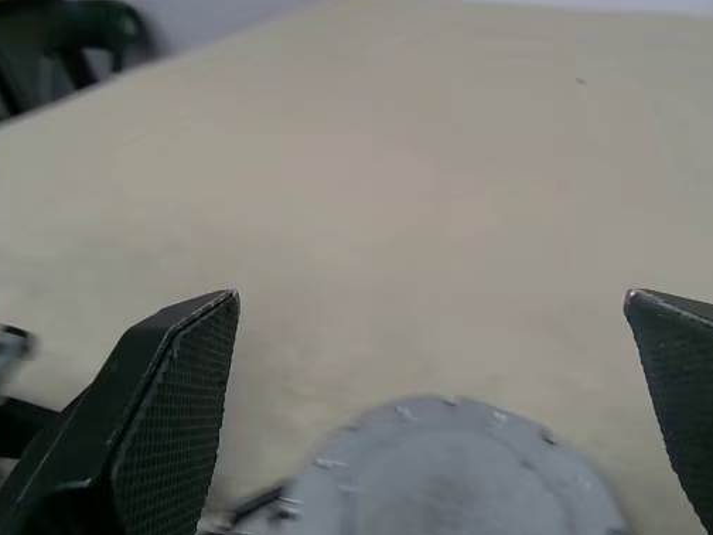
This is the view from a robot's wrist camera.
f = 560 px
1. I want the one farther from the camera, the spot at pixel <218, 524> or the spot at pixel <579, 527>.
spot at pixel <218, 524>
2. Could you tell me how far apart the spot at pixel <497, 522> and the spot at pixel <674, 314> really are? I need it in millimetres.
71
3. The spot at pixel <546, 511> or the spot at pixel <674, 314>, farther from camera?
spot at pixel <546, 511>
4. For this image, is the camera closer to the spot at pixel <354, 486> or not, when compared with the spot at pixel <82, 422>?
no
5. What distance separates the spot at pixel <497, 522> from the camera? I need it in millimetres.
130
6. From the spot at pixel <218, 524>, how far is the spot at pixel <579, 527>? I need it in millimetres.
110
